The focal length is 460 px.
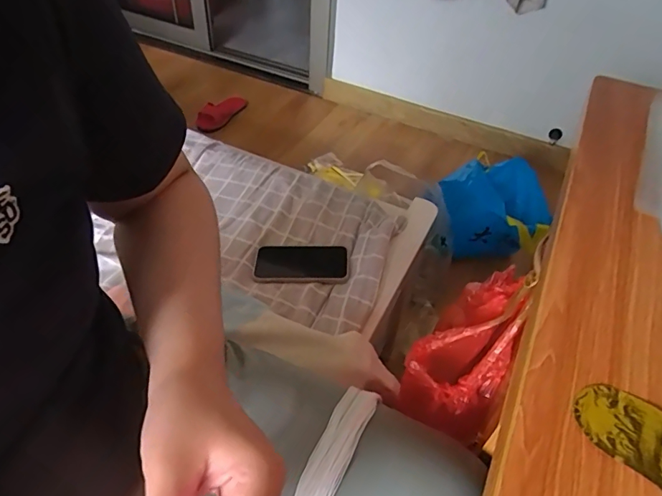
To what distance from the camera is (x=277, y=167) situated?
912 millimetres

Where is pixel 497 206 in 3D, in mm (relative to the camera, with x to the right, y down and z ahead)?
(420, -104, 1166)

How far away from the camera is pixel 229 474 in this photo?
0.743 ft

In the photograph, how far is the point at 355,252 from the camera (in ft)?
2.40

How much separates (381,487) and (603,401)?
0.696ft

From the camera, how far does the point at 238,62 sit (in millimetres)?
2103

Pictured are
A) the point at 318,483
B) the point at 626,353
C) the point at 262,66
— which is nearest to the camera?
the point at 626,353

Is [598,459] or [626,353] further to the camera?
[626,353]

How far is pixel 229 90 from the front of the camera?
2047 mm

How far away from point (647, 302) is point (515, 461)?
0.14 meters

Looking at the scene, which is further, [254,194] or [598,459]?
[254,194]

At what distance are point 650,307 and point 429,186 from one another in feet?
3.17

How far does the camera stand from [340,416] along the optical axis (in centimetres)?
40.8

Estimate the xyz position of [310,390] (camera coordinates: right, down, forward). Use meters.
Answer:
(-0.020, 0.135, 0.434)

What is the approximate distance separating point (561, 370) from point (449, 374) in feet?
0.90

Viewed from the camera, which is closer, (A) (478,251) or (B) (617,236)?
(B) (617,236)

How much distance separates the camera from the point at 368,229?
0.76 m

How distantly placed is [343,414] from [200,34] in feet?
6.96

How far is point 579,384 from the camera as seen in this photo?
22.5 centimetres

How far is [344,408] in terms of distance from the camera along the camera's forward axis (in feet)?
1.36

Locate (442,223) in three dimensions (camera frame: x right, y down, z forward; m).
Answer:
(0.277, -0.062, 1.151)

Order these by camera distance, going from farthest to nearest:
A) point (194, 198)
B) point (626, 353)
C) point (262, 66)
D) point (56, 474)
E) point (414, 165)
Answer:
point (262, 66), point (414, 165), point (194, 198), point (56, 474), point (626, 353)

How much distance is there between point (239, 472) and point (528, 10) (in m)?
1.51
